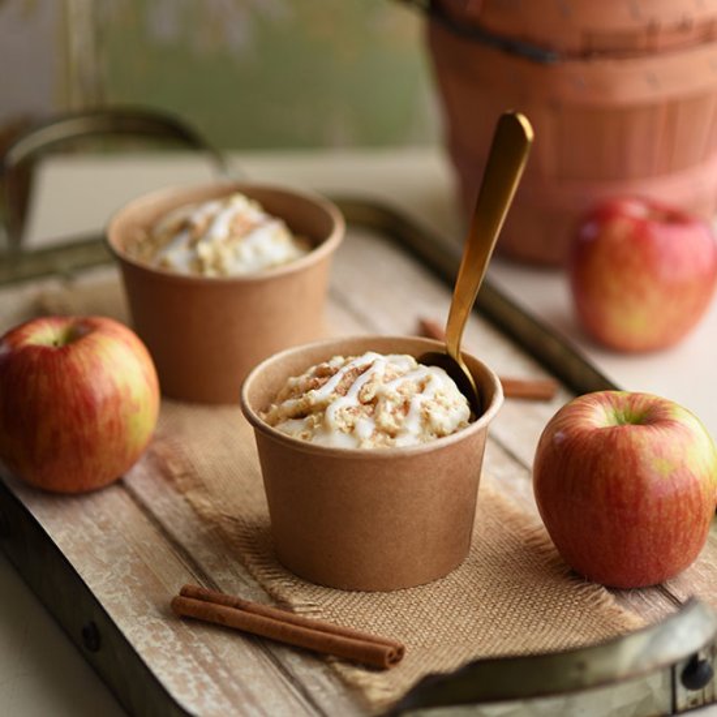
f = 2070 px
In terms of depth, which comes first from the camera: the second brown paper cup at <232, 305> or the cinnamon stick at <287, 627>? the cinnamon stick
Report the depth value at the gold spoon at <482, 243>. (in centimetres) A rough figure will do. approx. 75 cm
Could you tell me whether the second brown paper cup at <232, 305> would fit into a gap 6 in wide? yes
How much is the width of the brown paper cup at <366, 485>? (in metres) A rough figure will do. approx. 0.10 m
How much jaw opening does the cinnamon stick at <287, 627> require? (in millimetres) approx. 10 mm
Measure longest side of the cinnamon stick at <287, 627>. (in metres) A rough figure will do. approx. 0.08 m
